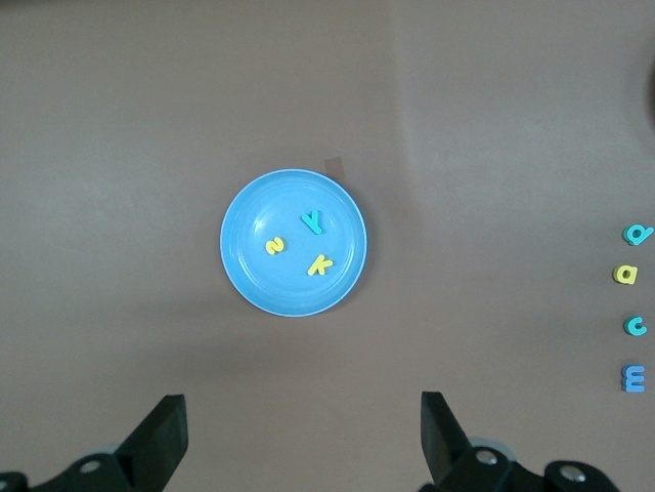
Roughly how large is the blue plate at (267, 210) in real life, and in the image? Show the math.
Physical span: about 19.8 cm
Edge pixels: (293, 169), (293, 316)
Apparent span = 316 - 169 = 147 px
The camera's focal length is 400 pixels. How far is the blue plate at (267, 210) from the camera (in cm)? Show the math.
Distance from the camera = focal length * physical span / apparent span = 400 * 19.8 / 147 = 53.9 cm
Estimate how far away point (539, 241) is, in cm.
53.8
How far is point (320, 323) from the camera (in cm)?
56.2
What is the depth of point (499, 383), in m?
0.553
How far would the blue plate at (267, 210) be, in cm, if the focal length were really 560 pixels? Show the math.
Distance from the camera = focal length * physical span / apparent span = 560 * 19.8 / 147 = 75.4 cm
